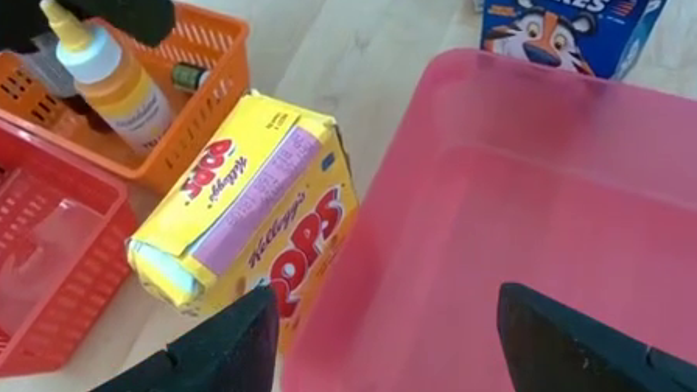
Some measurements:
Query: From where this photo was taken, how far away is the pink tray at pixel (x=584, y=241)? Round it. Write numbers in words.
Result: twenty-six centimetres
Query: From where this photo was taken, how far away is pixel (x=372, y=360)? Round it. Write numbers in words.
Result: twenty-five centimetres
Query: From where this photo was taken, how far away is the small squeeze bottle at pixel (x=114, y=83)? Round it. Write numbers in words.
Result: twenty-four centimetres
Query: From where this photo was taken, how far away is pixel (x=562, y=327)? Round it. Write numbers in words.
Result: eight centimetres
Query: From where this photo was taken, how far away is pixel (x=478, y=263)? Round it. Write numbers in words.
Result: twenty-six centimetres
